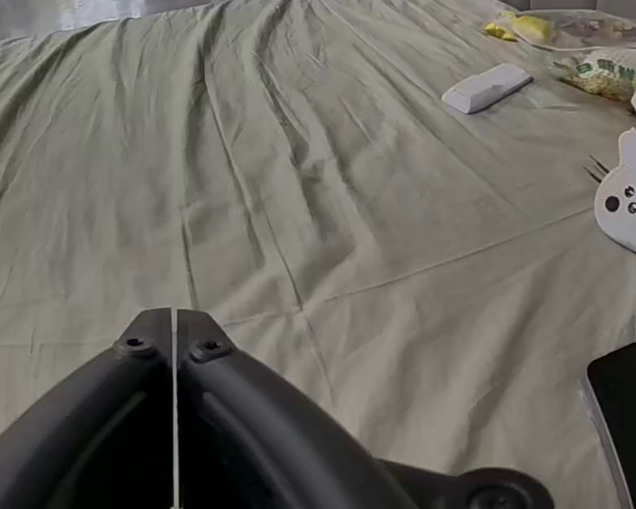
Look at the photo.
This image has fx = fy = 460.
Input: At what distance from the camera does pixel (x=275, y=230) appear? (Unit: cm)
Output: 40.0
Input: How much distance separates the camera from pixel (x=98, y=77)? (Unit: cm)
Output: 60.5
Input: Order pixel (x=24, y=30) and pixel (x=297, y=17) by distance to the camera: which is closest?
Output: pixel (x=297, y=17)
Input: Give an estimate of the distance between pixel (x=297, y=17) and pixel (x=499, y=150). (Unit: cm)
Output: 48.4
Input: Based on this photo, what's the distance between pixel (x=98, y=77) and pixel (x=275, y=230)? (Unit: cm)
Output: 42.9
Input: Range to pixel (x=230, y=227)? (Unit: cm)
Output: 40.0
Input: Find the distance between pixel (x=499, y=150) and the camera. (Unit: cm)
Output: 48.2
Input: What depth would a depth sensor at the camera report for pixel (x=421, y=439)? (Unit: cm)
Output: 28.2
